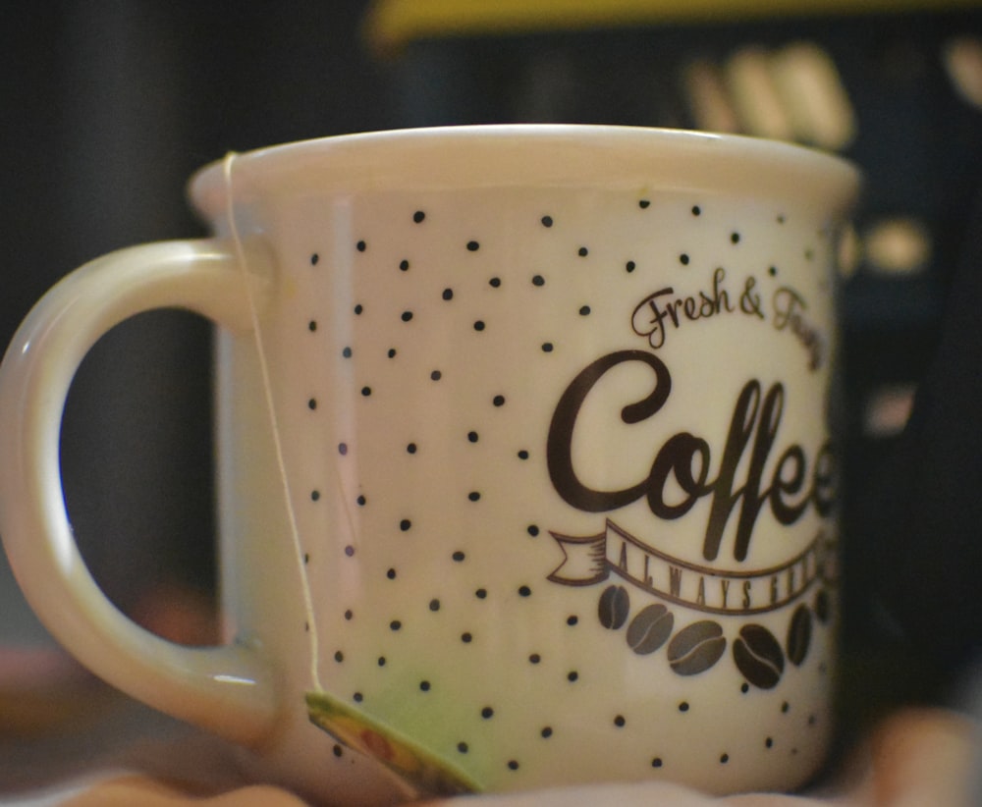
What's the camera depth reading for the tea bag string at pixel (273, 414)? A rough figure will do. Spell it out.
=> Twenty centimetres
What depth would a depth sensor at the camera report for the surface at (690, 188)? A rough figure will do. Spell it out.
=> Nineteen centimetres
How far does the camera sit from the mug rim at pixel (531, 163)? A rough figure will do. Spell it out.
=> Eighteen centimetres
Does the mug body at pixel (536, 451) sit beyond the 9 centimetres mark from the camera? Write 1 for yes and 0 for no.
=> 1
Taking depth into account, what's the distance between the mug rim at pixel (531, 163) and the tea bag string at pixel (273, 414)? A rough figure will do. Spell it out.
=> Five centimetres
